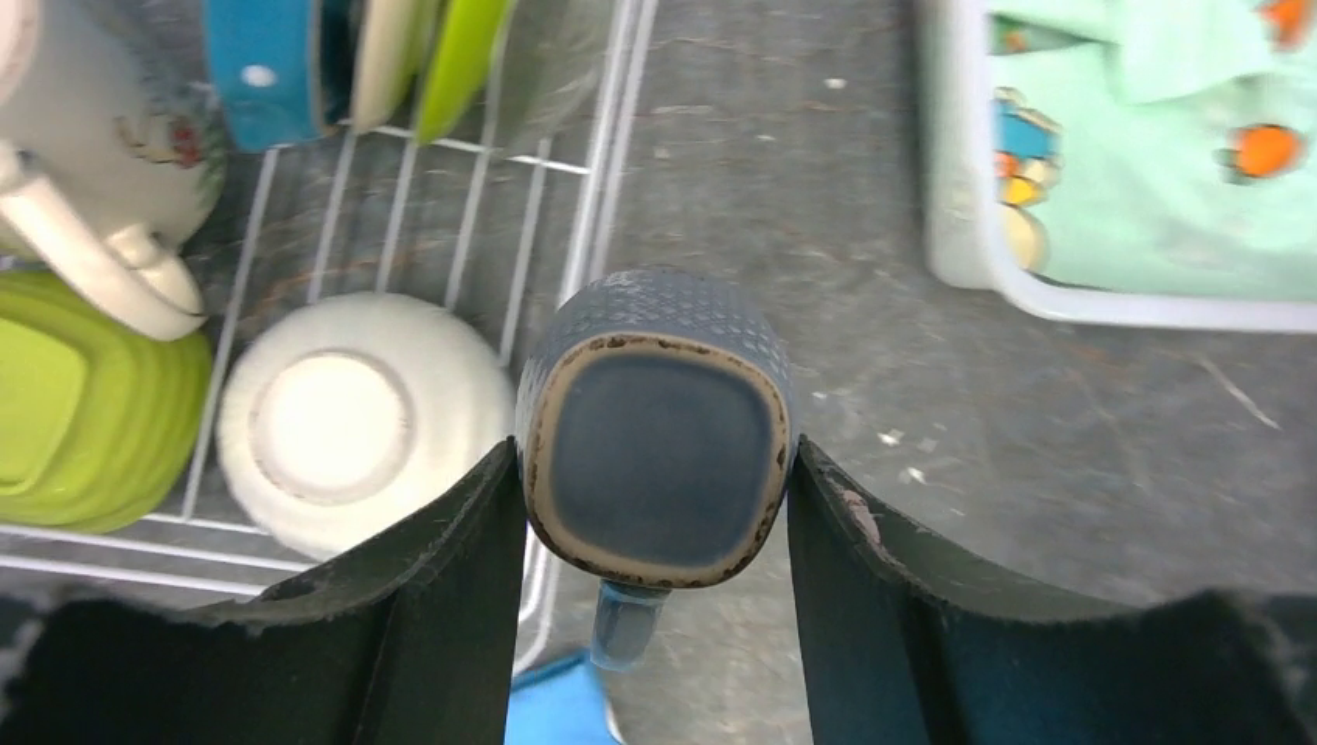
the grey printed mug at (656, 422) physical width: 4.8 centimeters.
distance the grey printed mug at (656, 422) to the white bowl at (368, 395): 16.0 centimeters.
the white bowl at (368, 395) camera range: 23.6 centimeters.
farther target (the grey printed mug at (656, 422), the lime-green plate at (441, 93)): The lime-green plate.
